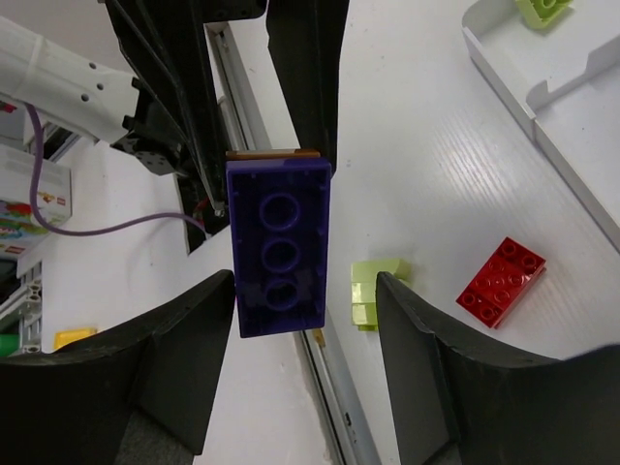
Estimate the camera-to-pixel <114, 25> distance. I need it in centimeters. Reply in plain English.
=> 13.6 centimeters, roughly.
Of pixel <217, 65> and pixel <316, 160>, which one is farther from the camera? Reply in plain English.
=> The farther one is pixel <217, 65>.
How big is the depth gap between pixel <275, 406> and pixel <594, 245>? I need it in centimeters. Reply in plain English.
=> 10.1 centimeters farther.
